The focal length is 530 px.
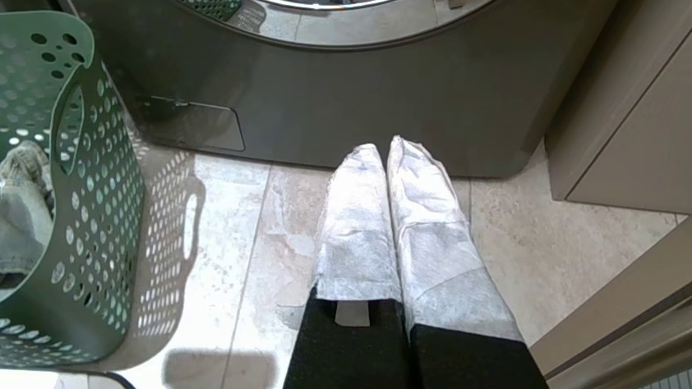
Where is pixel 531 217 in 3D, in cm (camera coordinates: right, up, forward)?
(29.4, -3.6, 85.1)

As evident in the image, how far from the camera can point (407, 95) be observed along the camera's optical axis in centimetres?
70.2

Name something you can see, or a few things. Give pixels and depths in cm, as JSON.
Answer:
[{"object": "basket", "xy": [85, 212], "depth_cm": 59.5}]

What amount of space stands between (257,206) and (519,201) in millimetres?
422

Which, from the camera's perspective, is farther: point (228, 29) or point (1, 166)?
point (1, 166)

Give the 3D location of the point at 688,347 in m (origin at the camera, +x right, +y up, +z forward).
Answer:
(0.143, -0.064, 0.225)

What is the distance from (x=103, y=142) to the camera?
0.655m

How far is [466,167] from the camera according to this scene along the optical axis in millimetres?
835

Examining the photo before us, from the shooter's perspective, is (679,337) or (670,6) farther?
(670,6)

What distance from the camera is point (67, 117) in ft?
1.905

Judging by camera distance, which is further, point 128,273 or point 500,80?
point 128,273

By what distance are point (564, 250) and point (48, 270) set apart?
2.281 feet

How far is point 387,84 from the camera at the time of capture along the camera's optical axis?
0.686 metres

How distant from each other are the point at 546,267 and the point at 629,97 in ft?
0.930

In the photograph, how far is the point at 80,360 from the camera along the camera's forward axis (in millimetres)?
692

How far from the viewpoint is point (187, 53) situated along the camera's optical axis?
686 millimetres

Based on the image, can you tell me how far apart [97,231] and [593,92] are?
0.657m

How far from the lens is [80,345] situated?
644 millimetres
